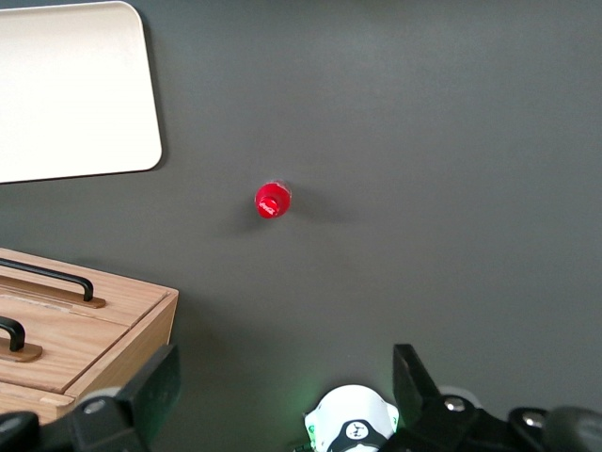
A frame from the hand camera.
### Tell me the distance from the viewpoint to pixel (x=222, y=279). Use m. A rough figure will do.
Approximately 0.67 metres.

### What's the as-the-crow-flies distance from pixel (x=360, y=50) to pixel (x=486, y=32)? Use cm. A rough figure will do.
They're about 22 centimetres apart.

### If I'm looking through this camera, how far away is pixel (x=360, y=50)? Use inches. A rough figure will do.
Pixel (x=360, y=50) sits about 24 inches away.

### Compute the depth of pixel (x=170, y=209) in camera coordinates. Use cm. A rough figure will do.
Somewhere near 64 centimetres.

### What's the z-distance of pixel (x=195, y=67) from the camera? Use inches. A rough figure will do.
About 23 inches from the camera.

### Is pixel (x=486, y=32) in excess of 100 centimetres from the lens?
no

